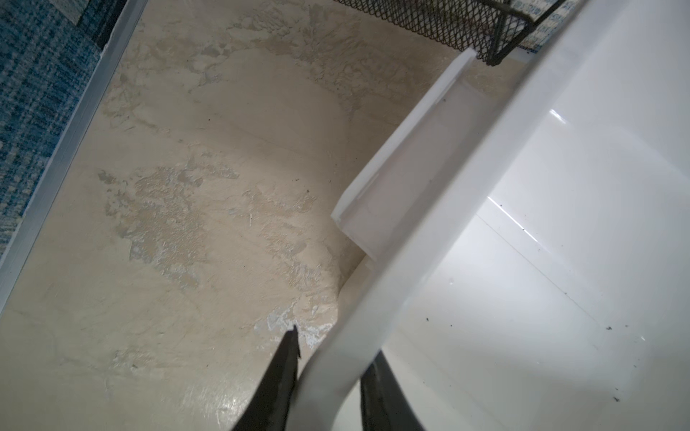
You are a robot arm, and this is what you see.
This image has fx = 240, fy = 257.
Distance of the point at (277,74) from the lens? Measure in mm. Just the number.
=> 269
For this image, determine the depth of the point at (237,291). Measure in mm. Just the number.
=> 235
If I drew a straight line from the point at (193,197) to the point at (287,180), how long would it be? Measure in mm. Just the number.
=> 95
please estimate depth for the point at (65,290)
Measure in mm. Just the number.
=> 226
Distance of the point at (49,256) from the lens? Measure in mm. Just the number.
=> 229
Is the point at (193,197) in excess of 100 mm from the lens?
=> yep
